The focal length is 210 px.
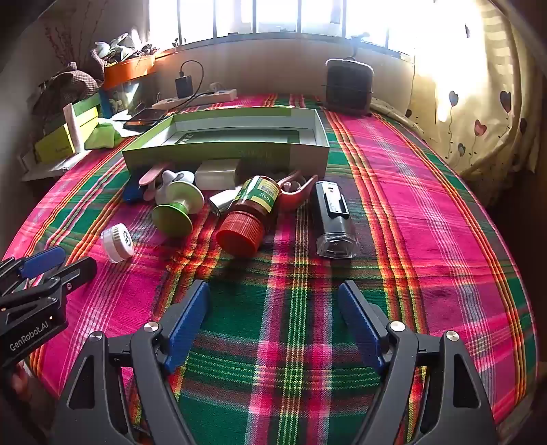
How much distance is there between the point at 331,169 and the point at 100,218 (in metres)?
0.26

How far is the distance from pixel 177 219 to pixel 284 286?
85mm

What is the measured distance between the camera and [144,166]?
0.21 meters

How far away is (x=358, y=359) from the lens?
90 millimetres

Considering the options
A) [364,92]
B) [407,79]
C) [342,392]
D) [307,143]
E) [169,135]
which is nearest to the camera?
[342,392]

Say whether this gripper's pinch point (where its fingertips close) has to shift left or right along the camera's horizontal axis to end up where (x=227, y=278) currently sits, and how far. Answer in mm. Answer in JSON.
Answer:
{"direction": "left", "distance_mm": 29}

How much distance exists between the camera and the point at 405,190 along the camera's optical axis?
197mm

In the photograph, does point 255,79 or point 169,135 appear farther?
point 255,79

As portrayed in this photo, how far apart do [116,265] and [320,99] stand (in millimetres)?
604

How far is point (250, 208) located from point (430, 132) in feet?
2.04

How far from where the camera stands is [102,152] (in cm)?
30.6

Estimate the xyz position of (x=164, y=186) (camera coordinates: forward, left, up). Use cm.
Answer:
(16.9, 9.6, 3.9)

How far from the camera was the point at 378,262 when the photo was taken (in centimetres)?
13.5

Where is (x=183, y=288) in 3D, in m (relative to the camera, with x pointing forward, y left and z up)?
(0.121, 0.056, -0.037)

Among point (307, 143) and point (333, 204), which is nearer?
point (333, 204)

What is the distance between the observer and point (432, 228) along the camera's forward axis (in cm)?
15.7

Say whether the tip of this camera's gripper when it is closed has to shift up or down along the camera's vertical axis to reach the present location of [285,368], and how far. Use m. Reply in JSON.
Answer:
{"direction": "down", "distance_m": 0.033}

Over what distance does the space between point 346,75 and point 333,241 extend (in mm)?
424

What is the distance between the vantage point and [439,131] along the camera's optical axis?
15.57 inches

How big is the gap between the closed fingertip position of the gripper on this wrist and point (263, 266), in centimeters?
1.5

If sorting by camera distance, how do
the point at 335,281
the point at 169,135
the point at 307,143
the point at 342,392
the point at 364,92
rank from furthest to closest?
1. the point at 364,92
2. the point at 169,135
3. the point at 307,143
4. the point at 335,281
5. the point at 342,392

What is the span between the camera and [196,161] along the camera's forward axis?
201mm

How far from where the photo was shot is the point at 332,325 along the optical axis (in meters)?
0.10

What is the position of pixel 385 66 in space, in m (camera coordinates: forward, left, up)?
(0.430, -0.349, 0.502)

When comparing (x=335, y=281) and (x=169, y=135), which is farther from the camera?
(x=169, y=135)

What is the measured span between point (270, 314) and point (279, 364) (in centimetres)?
2.9

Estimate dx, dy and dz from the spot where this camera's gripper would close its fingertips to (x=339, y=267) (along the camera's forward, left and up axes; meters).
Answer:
(0.003, -0.043, 0.012)
